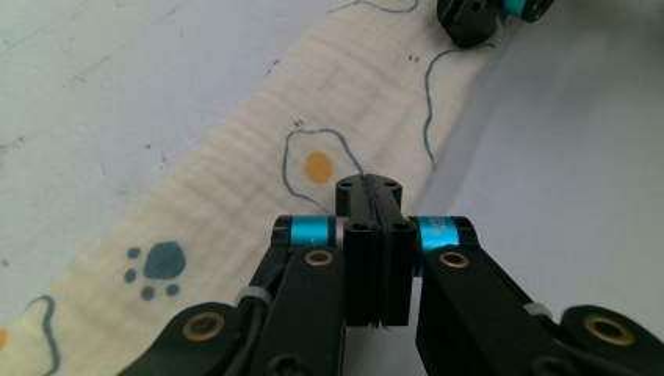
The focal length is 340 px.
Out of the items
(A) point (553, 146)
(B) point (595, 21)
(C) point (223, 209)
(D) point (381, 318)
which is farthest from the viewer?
(B) point (595, 21)

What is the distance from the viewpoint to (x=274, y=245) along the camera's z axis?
0.262 ft

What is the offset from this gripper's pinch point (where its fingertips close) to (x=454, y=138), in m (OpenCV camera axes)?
(0.043, -0.029, 0.033)

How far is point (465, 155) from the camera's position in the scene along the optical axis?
0.143m

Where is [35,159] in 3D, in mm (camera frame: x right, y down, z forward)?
(-108, -11, 122)

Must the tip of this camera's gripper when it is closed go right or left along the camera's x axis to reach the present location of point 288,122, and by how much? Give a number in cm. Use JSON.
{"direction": "left", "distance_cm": 2.4}

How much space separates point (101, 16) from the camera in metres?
0.159

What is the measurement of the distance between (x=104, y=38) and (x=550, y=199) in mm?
206

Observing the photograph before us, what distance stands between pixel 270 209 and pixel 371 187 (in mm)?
31

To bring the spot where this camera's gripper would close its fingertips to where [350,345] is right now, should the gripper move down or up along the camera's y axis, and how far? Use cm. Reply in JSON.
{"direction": "down", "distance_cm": 4.1}

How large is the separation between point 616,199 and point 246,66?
0.553 feet

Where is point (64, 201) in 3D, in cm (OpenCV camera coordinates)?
(-9.2, 0.5, 11.6)

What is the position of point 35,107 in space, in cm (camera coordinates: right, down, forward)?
(-11.7, -3.2, 13.2)

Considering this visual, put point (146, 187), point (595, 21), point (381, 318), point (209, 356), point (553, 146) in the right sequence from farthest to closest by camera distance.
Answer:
1. point (595, 21)
2. point (553, 146)
3. point (146, 187)
4. point (381, 318)
5. point (209, 356)

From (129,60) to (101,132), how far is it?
0.039 metres

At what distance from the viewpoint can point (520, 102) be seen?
0.160m

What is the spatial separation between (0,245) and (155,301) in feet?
0.207

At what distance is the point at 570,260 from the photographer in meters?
0.126

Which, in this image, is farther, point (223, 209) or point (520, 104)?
point (520, 104)

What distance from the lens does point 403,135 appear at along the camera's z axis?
129 millimetres

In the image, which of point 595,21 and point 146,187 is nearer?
point 146,187

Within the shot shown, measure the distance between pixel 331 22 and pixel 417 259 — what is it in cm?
11.9

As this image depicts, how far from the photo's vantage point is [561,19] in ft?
0.637

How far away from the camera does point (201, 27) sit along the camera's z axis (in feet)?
0.531

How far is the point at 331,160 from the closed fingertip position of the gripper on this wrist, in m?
0.019

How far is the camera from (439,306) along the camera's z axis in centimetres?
6.3

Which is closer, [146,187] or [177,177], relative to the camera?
[177,177]
